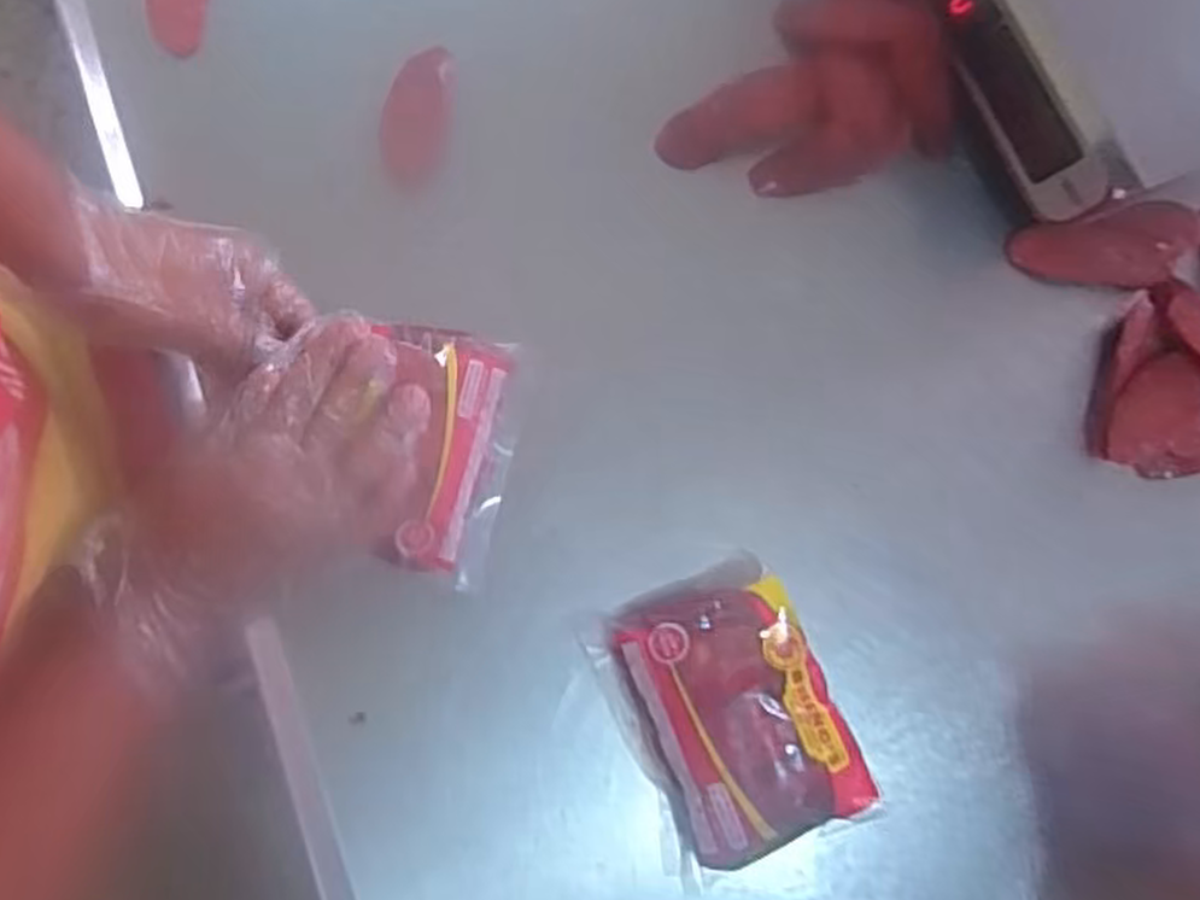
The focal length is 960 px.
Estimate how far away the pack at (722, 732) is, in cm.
53.8
